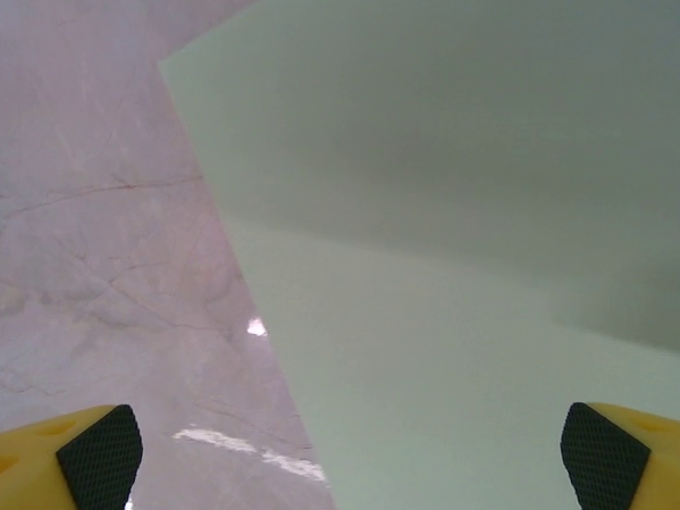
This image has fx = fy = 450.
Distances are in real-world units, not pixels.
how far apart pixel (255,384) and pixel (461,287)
8.0 cm

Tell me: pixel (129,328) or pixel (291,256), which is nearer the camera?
pixel (291,256)

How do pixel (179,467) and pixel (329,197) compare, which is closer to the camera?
pixel (329,197)

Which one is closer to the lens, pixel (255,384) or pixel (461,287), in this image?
pixel (461,287)

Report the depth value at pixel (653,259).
10.2 cm

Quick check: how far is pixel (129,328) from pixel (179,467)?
6.2 cm

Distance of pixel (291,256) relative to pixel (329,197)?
2.3 cm

